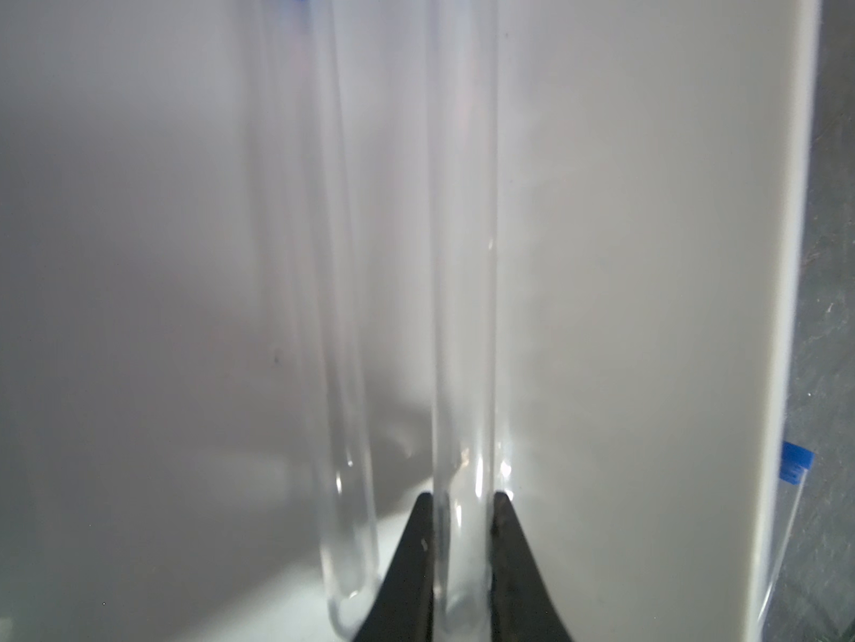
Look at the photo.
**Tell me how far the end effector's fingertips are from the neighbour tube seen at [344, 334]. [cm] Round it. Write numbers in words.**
Five centimetres.

